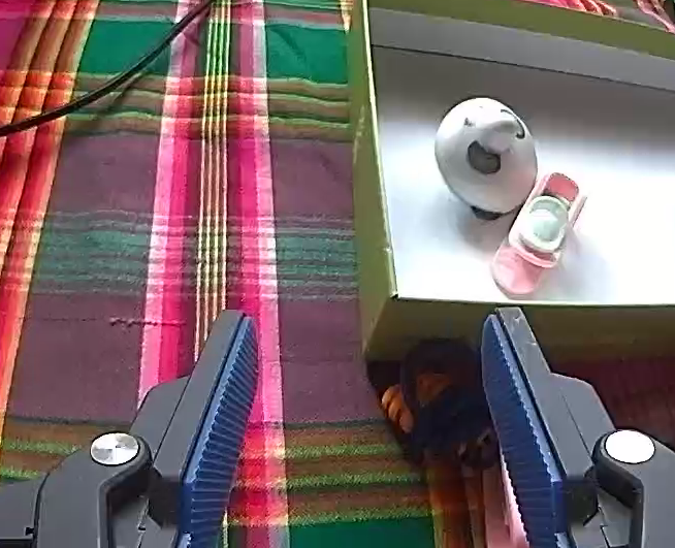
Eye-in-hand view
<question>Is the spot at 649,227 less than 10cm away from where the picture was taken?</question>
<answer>No.</answer>
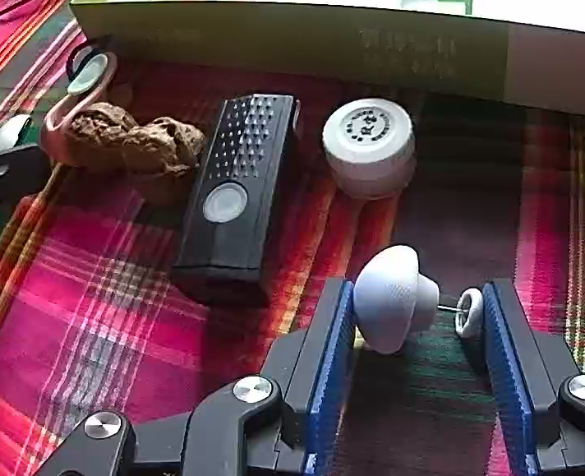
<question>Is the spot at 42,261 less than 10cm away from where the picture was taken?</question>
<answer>No.</answer>
